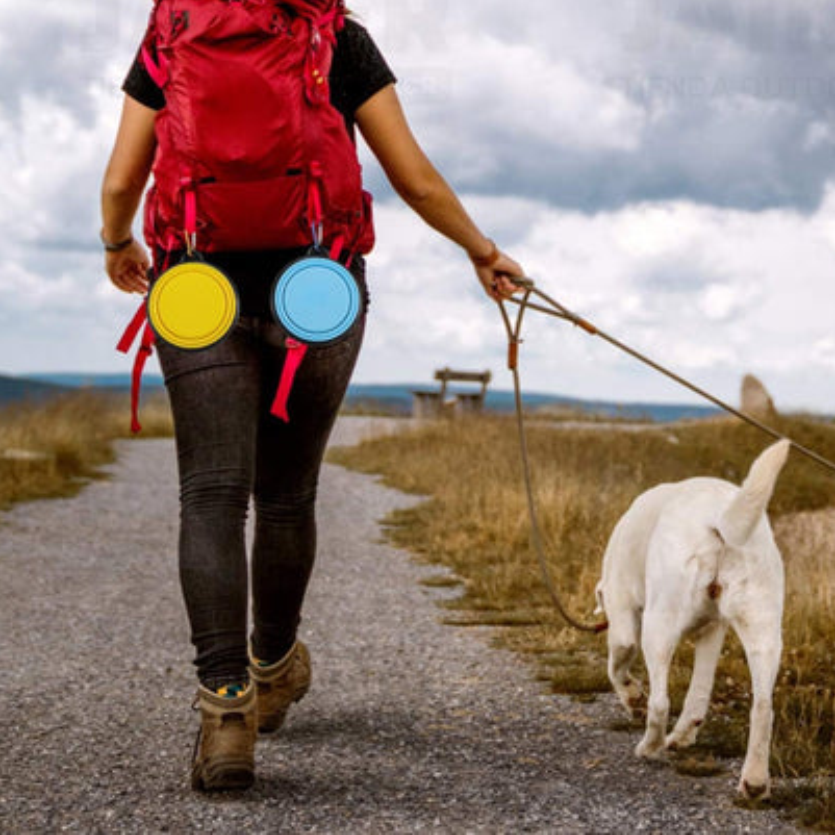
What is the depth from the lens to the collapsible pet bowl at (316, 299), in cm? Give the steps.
Edges: (272, 299), (362, 299)
True size across the view ≈ 25.2 cm
Size in pixels = 362 - 272 = 90 px
Focal length ≈ 1200 px
Distance = focal length · true size / size in pixels = 1200 · 25.2 / 90 = 336.0 cm
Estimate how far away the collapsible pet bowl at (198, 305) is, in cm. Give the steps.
Edges: (146, 305), (238, 305)
True size across the view ≈ 25.2 cm
Size in pixels = 238 - 146 = 92 px
Distance = focal length · true size / size in pixels = 1200 · 25.2 / 92 = 328.7 cm
